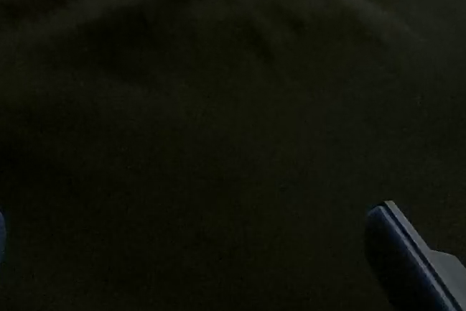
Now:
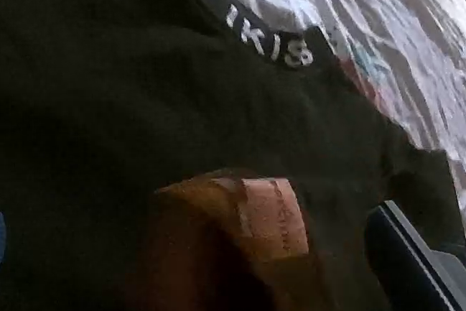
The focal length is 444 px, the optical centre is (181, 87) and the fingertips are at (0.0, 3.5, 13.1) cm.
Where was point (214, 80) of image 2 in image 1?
[192, 26]
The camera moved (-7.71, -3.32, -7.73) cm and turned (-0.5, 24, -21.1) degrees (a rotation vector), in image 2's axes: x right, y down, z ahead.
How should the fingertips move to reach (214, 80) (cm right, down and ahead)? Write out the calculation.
Match in image 1: (192, 26)
Lens distortion: small
Corrected for the turn = (192, 26) rotated by (0.5, -24, 21.1) degrees = (26, -10)
Disparity in x = 26 - 214 = -188 px
Pixels from centre = 26 - 181 = -155 px
Depth = (focal length * move right - pixels from centre * move ahead) / disparity = (444 * (-7.71) - (-155) * (-7.73)) / (-188) = (-3423.24 - 1198.15) / (-188) = -4621.39 / (-188) = 24.6 cm
Right of the camera = (x - centre x) * depth / focal length = (214 - 181) * 24.6 / 444 = 1.8 cm
Down from the camera = (y - centre y) * depth / focal length = (80 - 87) * 24.6 / 444 = -0.4 cm
Offset = (right, down, depth) - fingertips = (1.8, -0.4, 24.6) - (0.0, 3.5, 13.1) = (1.8, -3.9, 11.5) cm
Between the fingers? no
